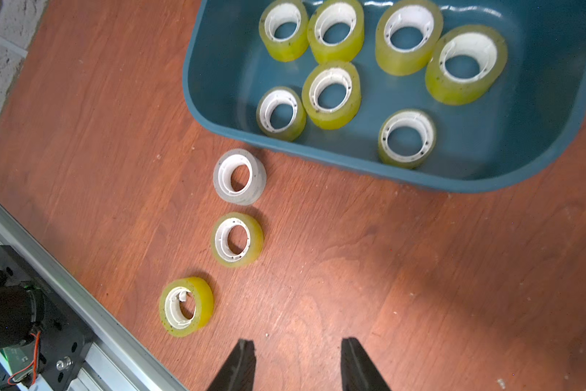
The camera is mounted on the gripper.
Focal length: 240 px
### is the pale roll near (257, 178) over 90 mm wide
no

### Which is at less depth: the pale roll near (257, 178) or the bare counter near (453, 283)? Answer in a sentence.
In the comparison between the pale roll near (257, 178) and the bare counter near (453, 283), the closer to the camera is the bare counter.

